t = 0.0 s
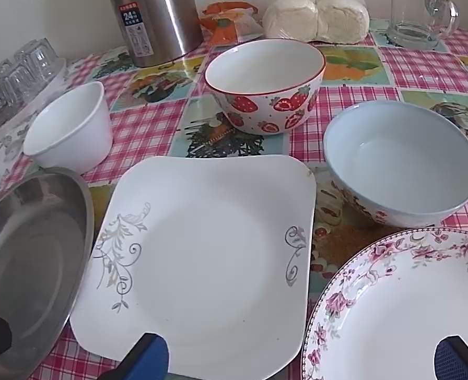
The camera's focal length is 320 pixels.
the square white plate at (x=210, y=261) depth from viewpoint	23 centimeters
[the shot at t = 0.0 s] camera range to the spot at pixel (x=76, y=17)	58 centimeters
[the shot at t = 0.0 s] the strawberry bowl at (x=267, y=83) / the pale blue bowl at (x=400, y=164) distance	18 centimeters
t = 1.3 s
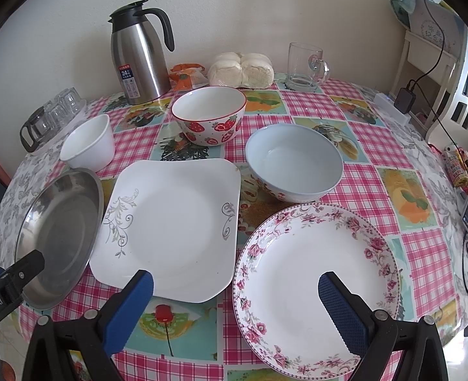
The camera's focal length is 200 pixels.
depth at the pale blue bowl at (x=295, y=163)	24 centimeters
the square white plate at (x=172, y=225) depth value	22 centimeters
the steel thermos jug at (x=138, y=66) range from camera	36 centimeters
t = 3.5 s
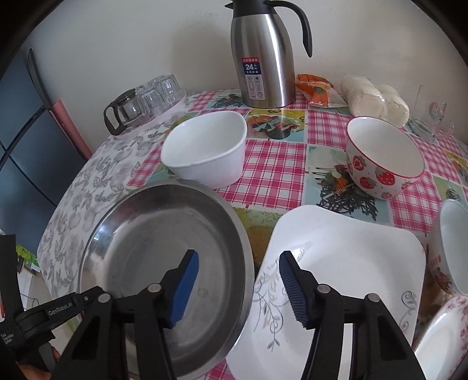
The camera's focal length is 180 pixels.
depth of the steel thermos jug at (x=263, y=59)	25 centimeters
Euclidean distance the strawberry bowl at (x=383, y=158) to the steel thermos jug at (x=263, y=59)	27 centimeters
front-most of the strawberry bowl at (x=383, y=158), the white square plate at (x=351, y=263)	the white square plate
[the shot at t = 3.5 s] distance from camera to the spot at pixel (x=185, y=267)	9 centimeters
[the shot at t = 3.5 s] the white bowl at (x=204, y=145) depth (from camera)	27 centimeters
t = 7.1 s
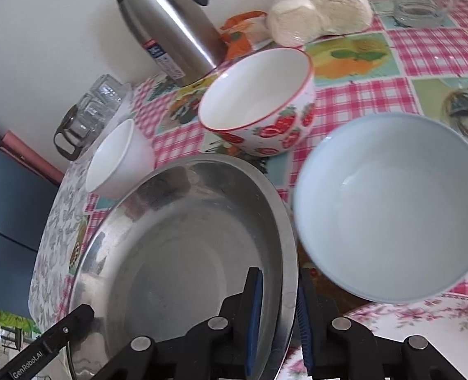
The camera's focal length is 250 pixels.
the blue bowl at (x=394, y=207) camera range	13 centimeters
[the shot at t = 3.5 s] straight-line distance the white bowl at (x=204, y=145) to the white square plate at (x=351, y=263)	25 centimeters
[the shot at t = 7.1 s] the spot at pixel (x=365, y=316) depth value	11 centimeters
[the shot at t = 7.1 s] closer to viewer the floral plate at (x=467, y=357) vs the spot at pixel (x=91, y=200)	the floral plate at (x=467, y=357)
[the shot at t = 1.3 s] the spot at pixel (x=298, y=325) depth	15 centimeters
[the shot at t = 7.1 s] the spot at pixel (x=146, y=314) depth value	18 centimeters
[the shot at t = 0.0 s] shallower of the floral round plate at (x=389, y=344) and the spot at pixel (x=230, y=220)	the floral round plate at (x=389, y=344)
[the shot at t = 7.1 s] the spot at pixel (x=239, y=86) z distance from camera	26 centimeters
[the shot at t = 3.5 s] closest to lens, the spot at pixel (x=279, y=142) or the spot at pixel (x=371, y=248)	the spot at pixel (x=371, y=248)
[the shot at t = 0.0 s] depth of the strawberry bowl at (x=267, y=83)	35 centimeters
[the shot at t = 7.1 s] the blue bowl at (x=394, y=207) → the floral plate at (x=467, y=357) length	11 centimeters
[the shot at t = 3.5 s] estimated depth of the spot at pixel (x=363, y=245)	14 centimeters
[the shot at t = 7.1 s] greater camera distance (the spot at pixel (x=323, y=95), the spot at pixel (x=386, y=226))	the spot at pixel (x=323, y=95)
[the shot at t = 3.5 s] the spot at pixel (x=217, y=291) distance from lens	16 centimeters
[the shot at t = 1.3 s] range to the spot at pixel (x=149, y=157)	30 centimeters
